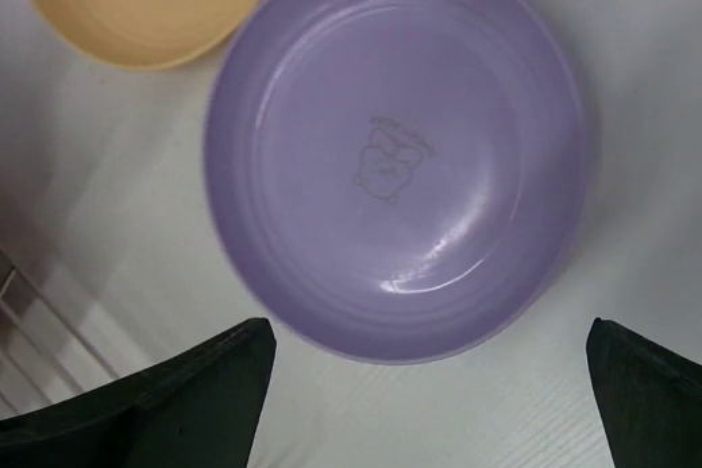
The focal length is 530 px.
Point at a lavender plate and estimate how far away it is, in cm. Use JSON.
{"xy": [397, 147], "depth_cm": 28.4}
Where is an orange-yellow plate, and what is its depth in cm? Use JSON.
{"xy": [139, 2], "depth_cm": 32.0}
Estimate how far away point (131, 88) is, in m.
0.33
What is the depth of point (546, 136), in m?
0.26
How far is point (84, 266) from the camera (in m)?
0.36
